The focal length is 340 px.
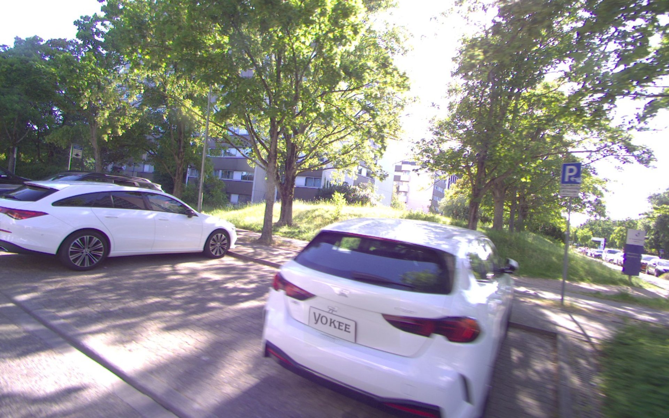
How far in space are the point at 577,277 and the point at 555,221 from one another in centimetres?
4055

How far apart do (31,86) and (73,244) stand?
14.6m

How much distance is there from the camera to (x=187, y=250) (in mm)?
7375

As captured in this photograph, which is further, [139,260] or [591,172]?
[591,172]

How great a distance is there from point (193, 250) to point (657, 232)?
322 feet

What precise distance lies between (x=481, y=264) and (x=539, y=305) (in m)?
5.10

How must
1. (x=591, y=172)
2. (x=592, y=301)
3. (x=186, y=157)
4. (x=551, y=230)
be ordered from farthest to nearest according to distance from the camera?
(x=551, y=230) > (x=186, y=157) > (x=591, y=172) > (x=592, y=301)

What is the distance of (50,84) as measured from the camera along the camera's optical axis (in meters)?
15.3

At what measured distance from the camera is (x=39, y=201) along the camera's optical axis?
530 centimetres

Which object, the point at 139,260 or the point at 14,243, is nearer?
the point at 14,243

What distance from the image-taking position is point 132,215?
250 inches

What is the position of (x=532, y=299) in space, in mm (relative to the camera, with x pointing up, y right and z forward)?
(-1705, 4296, 7525)

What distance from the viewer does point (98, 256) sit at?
585 centimetres

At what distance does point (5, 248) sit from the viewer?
16.3 ft

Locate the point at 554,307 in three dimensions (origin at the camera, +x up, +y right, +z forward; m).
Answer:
(-1.70, 4.34, 6.82)

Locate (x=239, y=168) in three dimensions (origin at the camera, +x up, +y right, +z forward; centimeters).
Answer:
(624, -1260, 4481)

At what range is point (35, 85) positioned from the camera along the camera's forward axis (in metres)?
15.5

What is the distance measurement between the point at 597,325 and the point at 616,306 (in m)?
3.40

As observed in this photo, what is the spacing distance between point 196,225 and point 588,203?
133 ft

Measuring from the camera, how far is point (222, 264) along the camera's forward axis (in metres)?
7.52

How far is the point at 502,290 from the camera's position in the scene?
10.3 ft

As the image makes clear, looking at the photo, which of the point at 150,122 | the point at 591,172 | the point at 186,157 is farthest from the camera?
the point at 186,157

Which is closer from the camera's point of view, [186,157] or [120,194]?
[120,194]
